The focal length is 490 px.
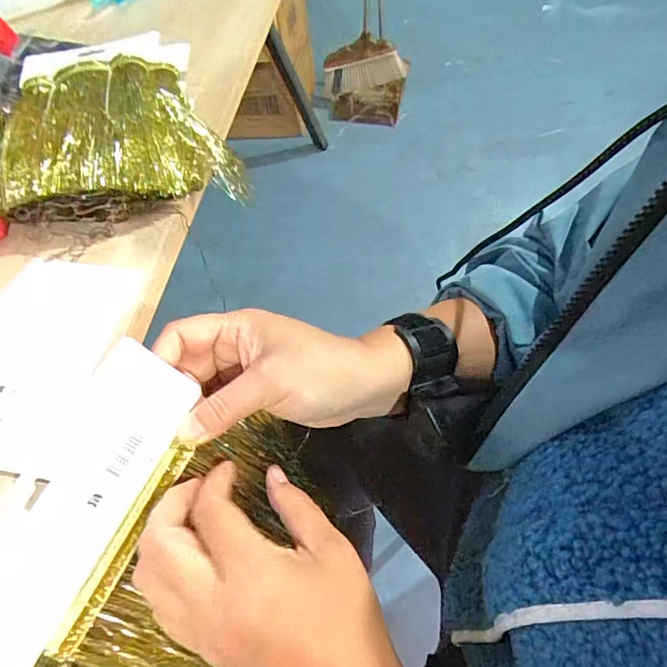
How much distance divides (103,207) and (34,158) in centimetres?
9.0

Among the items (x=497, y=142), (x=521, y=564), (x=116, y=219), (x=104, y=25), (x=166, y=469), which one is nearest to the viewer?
(x=521, y=564)

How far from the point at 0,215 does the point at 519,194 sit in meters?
1.47

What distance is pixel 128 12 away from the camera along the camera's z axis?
83.9 centimetres

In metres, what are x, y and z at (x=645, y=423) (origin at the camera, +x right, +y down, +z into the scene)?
(0.130, 0.038, 0.207)

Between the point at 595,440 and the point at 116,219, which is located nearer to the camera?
the point at 595,440

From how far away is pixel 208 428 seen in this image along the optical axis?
0.884 ft

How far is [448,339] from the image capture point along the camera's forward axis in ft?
1.04

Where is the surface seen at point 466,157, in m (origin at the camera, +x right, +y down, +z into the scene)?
(0.433, -0.573, 1.651)

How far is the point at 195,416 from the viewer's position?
27.4cm

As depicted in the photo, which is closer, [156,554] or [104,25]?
[156,554]

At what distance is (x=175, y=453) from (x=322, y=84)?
215.8 cm

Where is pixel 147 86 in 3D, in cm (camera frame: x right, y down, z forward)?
(-20.2, -26.7, 54.4)

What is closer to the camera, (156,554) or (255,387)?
(156,554)

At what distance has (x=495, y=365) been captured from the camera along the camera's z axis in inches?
12.96

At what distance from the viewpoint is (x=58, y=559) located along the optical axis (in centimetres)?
24.9

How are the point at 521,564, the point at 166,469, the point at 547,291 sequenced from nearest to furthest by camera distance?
1. the point at 521,564
2. the point at 166,469
3. the point at 547,291

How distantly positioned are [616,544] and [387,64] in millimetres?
2005

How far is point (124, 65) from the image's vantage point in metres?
0.56

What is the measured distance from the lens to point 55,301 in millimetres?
454

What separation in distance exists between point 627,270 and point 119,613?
11.42 inches

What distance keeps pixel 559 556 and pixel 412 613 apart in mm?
816

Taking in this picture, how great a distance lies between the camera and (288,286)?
147.2cm
